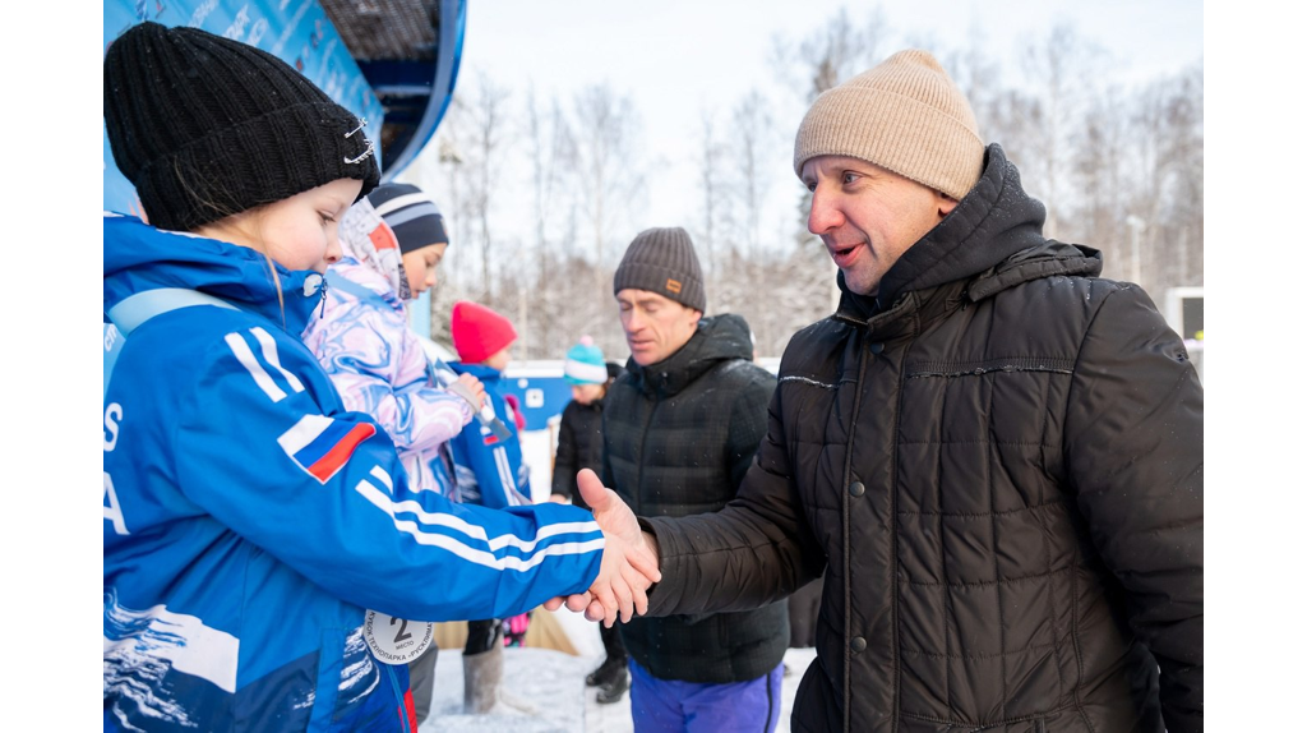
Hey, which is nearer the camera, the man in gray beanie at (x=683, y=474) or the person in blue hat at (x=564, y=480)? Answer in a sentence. From the camera's viewpoint, the closer of the man in gray beanie at (x=683, y=474) and the person in blue hat at (x=564, y=480) is the man in gray beanie.
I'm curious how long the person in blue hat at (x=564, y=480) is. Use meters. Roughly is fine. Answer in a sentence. From one end to the other, the person in blue hat at (x=564, y=480) is roughly 1.52 meters.
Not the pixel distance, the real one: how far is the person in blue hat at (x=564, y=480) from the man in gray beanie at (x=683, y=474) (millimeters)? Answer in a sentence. Going straight from the person in blue hat at (x=564, y=480) to the man in gray beanie at (x=683, y=474) covers 1747 millimeters.
